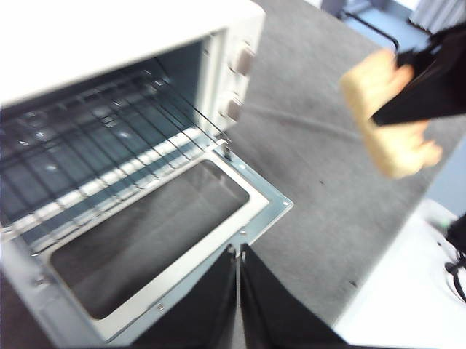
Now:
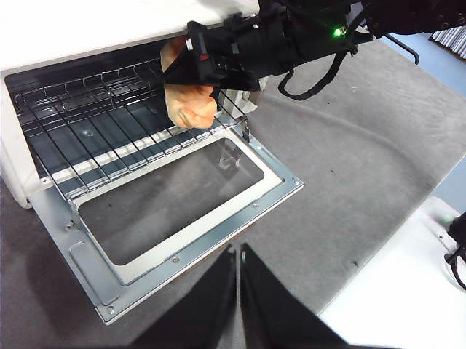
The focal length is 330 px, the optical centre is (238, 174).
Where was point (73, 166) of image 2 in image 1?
[37, 211]
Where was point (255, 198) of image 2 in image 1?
[243, 225]
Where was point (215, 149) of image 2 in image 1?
[196, 172]
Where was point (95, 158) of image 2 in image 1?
[61, 198]
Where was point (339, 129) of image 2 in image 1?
[325, 136]
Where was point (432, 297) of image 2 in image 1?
[435, 311]
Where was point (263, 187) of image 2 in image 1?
[250, 211]
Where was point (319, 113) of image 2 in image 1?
[303, 119]
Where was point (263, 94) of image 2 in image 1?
[243, 105]
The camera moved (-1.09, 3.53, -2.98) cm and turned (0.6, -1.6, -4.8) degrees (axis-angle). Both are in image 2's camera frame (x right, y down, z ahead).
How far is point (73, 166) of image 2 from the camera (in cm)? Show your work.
Same point in image 1: (37, 211)
Lens distortion: small
With the camera's turn undone = (37, 211) rotated by (-0.6, 1.6, 4.8) degrees = (47, 198)
Shift in y = 198 - 166 = 32 px
Pixels from centre = 198 - 174 = 24 px
Depth = (focal length * move down - pixels from centre * move ahead) / shift = (330 * 3.53 - 24 * (-2.98)) / 32 = (1164.9 - (-71.52)) / 32 = 1236.42 / 32 = 38.6 cm
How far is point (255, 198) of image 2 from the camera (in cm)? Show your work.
Same point in image 1: (243, 225)
Lens distortion: small
With the camera's turn undone = (243, 225) rotated by (-0.6, 1.6, 4.8) degrees = (248, 229)
Shift in y = 229 - 198 = 31 px
Pixels from centre = 229 - 174 = 55 px
Depth = (focal length * move down - pixels from centre * move ahead) / shift = (330 * 3.53 - 55 * (-2.98)) / 31 = (1164.9 - (-163.9)) / 31 = 1328.8 / 31 = 42.9 cm
